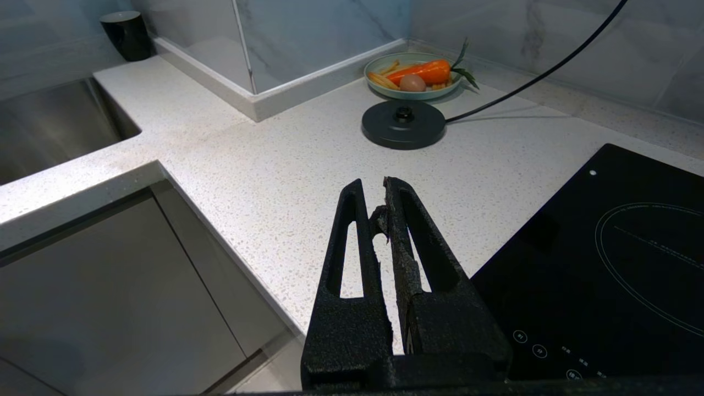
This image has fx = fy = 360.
What's nearer the camera in this picture, the spot at pixel (112, 147) or the spot at pixel (255, 377)? Return JSON.
Answer: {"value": "spot at pixel (112, 147)"}
which is deeper the spot at pixel (238, 374) or the spot at pixel (265, 247)
Return JSON.
Answer: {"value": "spot at pixel (238, 374)"}
Let me check the distance from the spot at pixel (583, 154) to the spot at pixel (500, 301). [centimetres] Return JSON.
Answer: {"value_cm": 31.0}
How much farther than the spot at pixel (500, 301) is the spot at pixel (583, 154) from the camera (centimetres)? Return JSON.
Answer: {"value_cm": 17.5}
